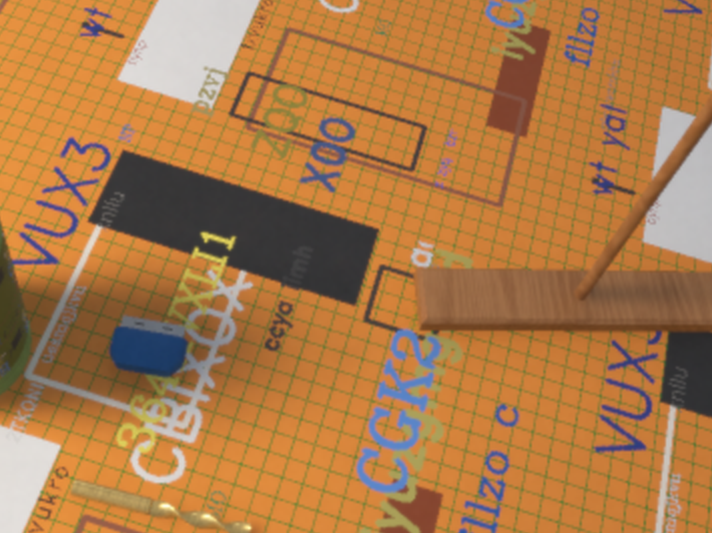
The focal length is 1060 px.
sensor-to-plug at x=149, y=347 distance - 477 mm
measured depth of the spot at pixel x=1, y=371 - 451 mm
deeper of the spot at pixel x=315, y=137 and the spot at pixel x=630, y=225 - the spot at pixel x=315, y=137
dist the plug at x=149, y=347 to the spot at pixel x=145, y=317 - 23 mm
the spot at pixel x=231, y=319 camera distance - 501 mm
camera depth of the spot at pixel x=145, y=317 - 495 mm
the spot at pixel x=444, y=147 observed depth - 567 mm
